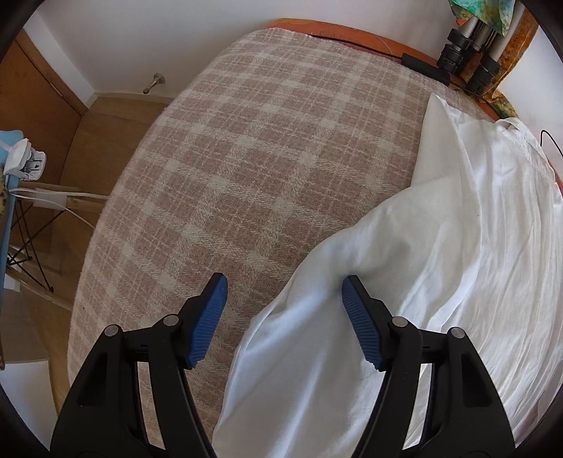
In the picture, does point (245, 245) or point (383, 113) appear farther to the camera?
point (383, 113)

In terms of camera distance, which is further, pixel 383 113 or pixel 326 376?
pixel 383 113

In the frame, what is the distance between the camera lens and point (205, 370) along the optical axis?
0.370 feet

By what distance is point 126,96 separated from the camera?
691 mm

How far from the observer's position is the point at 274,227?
136 millimetres

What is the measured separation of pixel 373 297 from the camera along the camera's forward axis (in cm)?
10.2

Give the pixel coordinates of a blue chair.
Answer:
[8, 216]

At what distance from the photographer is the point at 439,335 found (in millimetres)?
64

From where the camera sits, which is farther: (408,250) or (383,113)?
(383,113)

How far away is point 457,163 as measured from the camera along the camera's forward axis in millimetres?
122

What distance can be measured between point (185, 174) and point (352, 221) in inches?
4.95

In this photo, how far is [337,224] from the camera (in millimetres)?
133

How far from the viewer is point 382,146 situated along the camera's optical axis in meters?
0.147

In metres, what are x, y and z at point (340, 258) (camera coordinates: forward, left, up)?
(0.107, -0.029, -0.019)

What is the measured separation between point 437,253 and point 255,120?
161mm

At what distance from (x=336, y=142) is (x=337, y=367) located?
0.149 metres

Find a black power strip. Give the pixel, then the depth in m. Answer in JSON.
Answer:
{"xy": [422, 67], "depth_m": 0.170}

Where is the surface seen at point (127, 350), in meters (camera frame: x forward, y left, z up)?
(0.057, 0.060, -0.050)

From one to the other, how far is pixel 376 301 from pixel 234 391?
3.77 inches
